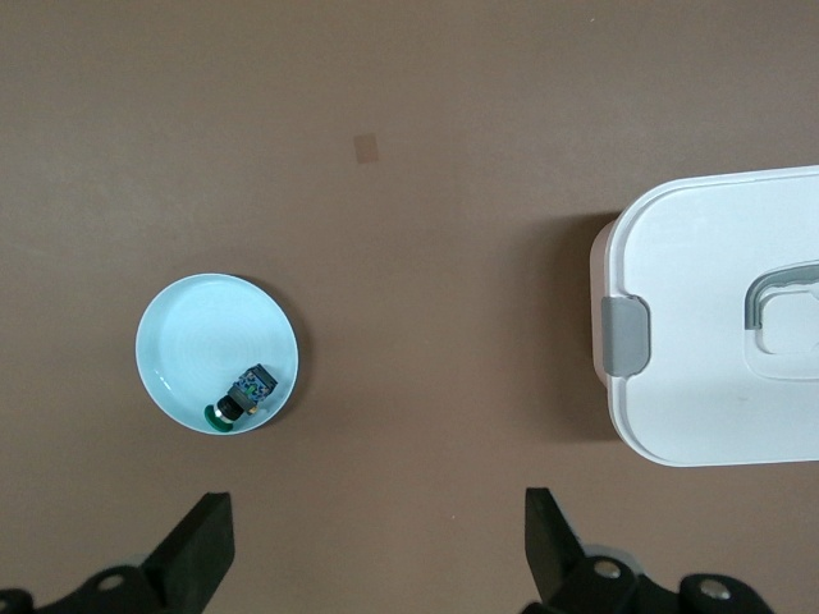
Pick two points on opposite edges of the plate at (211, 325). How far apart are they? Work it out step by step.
True size ≈ 18.7 cm
Opposite edges: (136, 354), (297, 354)
Size in the image = 297 - 136 = 161 px
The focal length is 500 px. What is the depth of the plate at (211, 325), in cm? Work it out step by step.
Depth = focal length * true size / size in the image = 500 * 18.7 / 161 = 58.1 cm
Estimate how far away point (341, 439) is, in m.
0.583
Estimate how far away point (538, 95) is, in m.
0.518
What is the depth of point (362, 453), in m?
0.585
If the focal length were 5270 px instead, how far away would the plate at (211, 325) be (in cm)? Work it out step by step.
Depth = focal length * true size / size in the image = 5270 * 18.7 / 161 = 612.1 cm
